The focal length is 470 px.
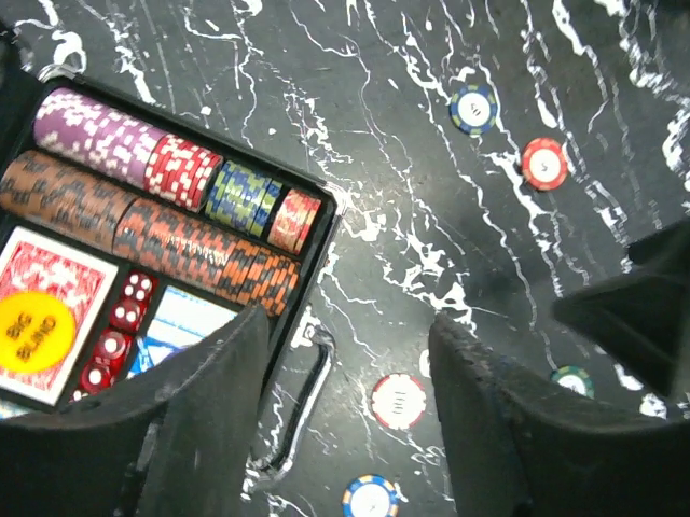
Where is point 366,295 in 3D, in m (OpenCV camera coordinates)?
(0.016, 0.028, 0.346)

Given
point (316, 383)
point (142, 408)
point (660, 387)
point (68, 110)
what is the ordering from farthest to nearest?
point (316, 383) > point (68, 110) > point (660, 387) > point (142, 408)

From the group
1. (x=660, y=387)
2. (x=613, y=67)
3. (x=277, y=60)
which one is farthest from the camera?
(x=613, y=67)

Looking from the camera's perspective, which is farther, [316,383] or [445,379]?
[316,383]

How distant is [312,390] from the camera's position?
326 millimetres

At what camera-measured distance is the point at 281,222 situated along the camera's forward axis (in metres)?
0.293

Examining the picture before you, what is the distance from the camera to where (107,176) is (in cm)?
29.3

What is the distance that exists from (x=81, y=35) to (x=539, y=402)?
14.77 inches

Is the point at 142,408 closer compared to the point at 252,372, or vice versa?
the point at 142,408

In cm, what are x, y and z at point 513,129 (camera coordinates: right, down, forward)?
(13.8, -10.5, 37.8)

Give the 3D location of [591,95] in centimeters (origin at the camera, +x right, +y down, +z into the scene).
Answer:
(21.1, -14.0, 39.4)

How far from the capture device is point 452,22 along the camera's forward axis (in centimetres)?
37.6

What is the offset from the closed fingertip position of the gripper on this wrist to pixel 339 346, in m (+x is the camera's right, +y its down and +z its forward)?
(-0.004, 0.045, 0.191)

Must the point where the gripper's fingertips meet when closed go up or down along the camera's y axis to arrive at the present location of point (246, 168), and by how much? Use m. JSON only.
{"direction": "up", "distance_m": 0.077}

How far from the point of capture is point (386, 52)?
1.194 ft

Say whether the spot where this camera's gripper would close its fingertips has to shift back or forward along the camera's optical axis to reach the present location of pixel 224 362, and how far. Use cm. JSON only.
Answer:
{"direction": "back", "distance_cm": 4.2}

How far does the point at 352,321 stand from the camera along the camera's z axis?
343 millimetres

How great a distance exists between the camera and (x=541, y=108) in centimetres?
38.4

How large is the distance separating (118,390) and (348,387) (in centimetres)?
26.8

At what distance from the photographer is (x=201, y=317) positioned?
11.70 inches

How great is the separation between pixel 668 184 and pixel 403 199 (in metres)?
0.244

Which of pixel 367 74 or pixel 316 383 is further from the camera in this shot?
pixel 367 74

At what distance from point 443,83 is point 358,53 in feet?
0.235

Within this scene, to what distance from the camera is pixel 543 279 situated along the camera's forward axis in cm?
37.3

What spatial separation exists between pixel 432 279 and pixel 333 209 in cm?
10.0

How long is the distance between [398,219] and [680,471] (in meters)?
0.317

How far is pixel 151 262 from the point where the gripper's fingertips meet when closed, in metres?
0.179
